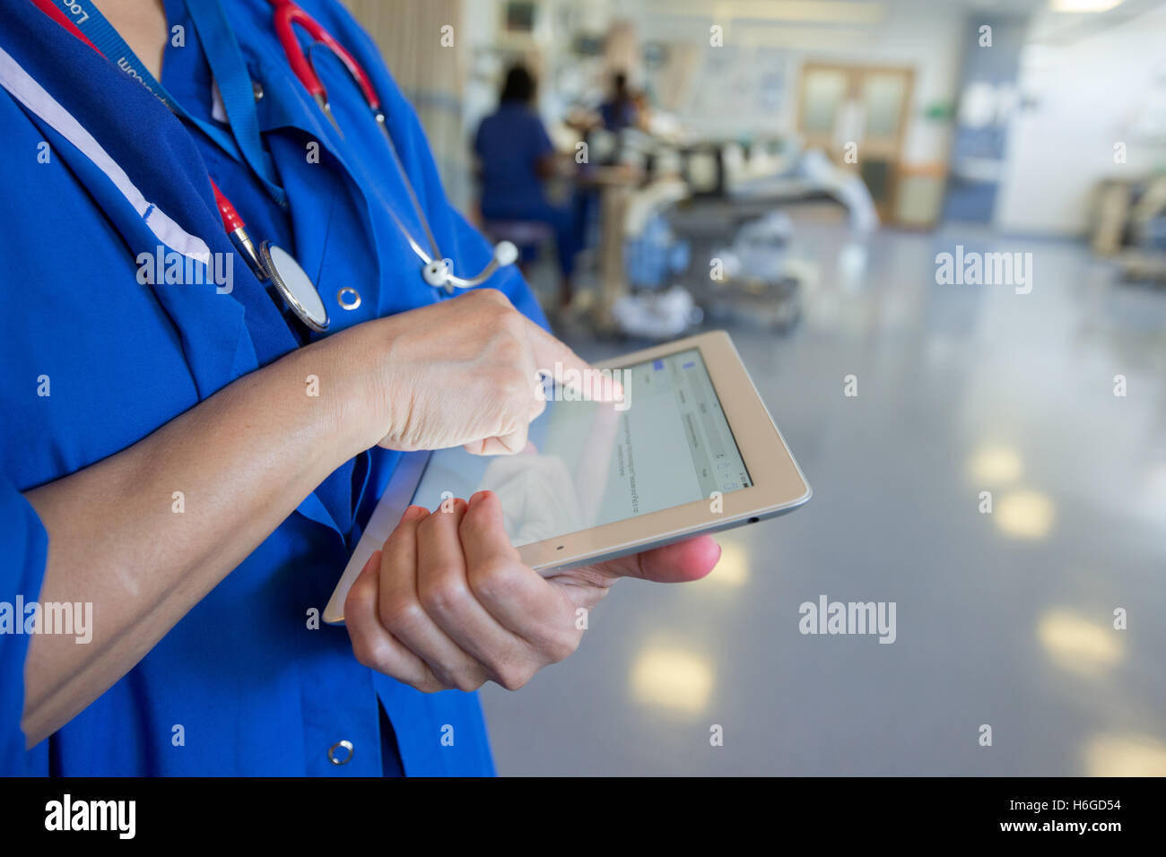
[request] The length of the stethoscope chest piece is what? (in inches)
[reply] Roughly 1.9 inches.
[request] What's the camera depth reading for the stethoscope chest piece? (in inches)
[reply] Roughly 15.5 inches.
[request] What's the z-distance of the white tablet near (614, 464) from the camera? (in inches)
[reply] Roughly 16.5 inches.
